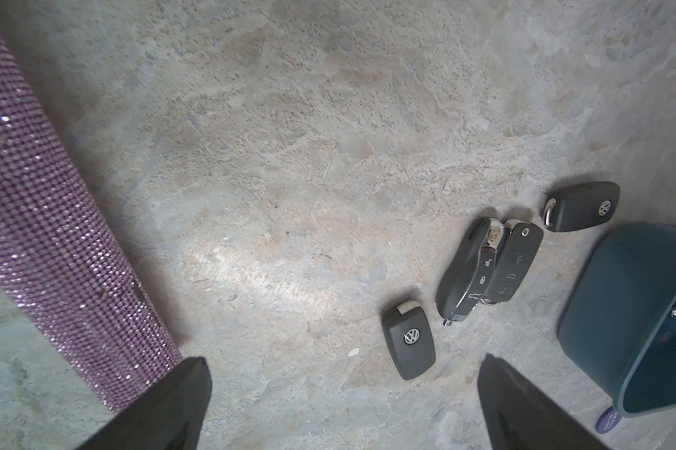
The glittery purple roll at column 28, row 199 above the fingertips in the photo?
Yes.
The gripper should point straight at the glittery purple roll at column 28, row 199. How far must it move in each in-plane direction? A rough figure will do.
Centering the claw on the glittery purple roll at column 28, row 199 means moving it 11cm left and 4cm up.
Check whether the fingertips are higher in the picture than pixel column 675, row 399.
Yes.
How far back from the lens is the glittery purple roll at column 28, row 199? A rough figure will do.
From the look of it, the glittery purple roll at column 28, row 199 is 10cm from the camera.
